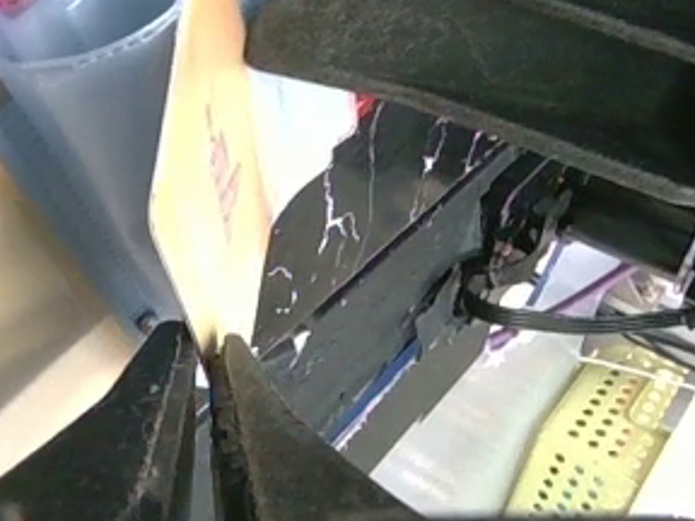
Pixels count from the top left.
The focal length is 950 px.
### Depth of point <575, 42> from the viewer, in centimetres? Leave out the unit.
15.5

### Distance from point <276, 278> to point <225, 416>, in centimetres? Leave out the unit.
12.7

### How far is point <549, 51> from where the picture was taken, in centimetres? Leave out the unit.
15.6

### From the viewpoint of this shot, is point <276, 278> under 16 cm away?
nope

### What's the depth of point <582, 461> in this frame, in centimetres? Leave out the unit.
74.5

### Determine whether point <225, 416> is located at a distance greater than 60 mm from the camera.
yep

